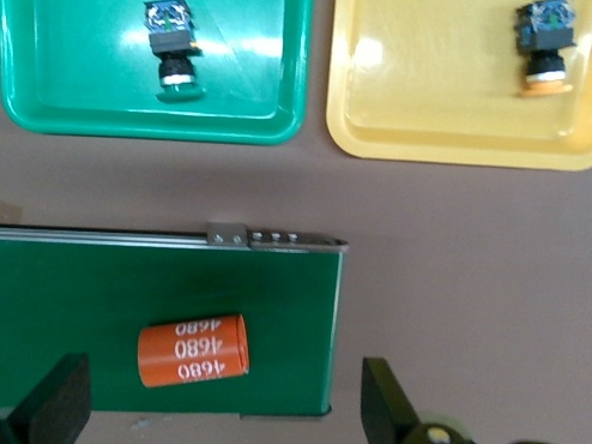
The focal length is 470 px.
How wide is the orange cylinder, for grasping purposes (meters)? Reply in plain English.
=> It measures about 0.048 m.
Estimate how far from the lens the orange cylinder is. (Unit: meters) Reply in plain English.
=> It's roughly 0.363 m from the lens.
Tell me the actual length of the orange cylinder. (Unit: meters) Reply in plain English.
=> I'd put the orange cylinder at 0.087 m.
